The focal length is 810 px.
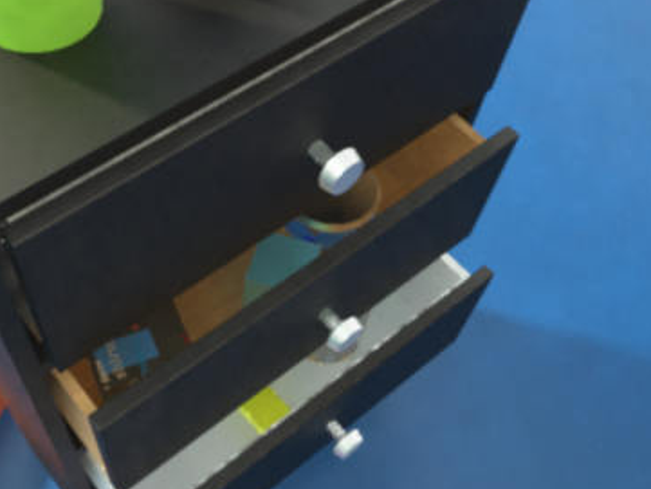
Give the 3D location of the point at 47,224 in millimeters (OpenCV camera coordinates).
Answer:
(-119, -9, 339)

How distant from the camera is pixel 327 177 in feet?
1.47

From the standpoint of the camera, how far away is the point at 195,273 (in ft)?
1.54

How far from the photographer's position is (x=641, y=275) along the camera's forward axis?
1.10 meters

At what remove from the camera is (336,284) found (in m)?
0.55

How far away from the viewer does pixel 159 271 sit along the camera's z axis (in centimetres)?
43.8

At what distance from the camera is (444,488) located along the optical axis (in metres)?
0.90

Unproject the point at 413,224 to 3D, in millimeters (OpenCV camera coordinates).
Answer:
(62, -14, 578)

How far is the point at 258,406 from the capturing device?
2.408 feet

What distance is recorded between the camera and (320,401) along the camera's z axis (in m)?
0.62

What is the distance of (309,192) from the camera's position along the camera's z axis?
0.50m
